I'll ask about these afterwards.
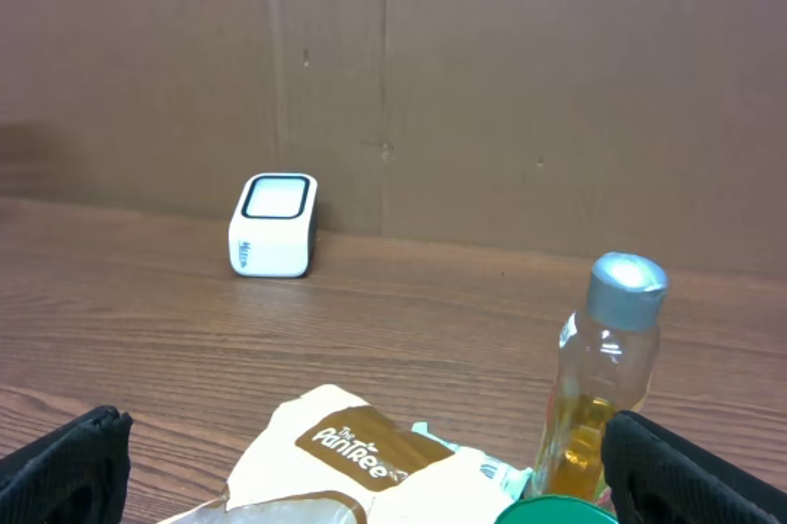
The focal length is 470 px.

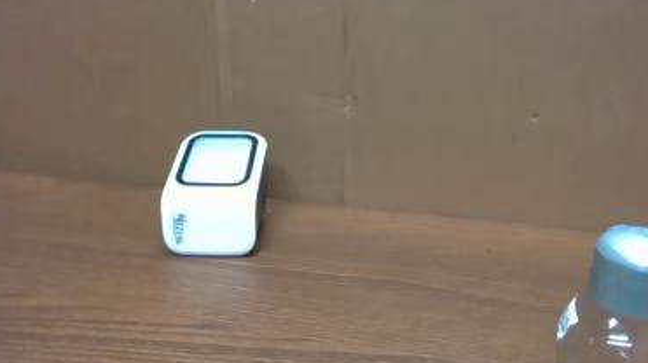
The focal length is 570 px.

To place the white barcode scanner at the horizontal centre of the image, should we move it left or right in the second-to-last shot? right
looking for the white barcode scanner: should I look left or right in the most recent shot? left
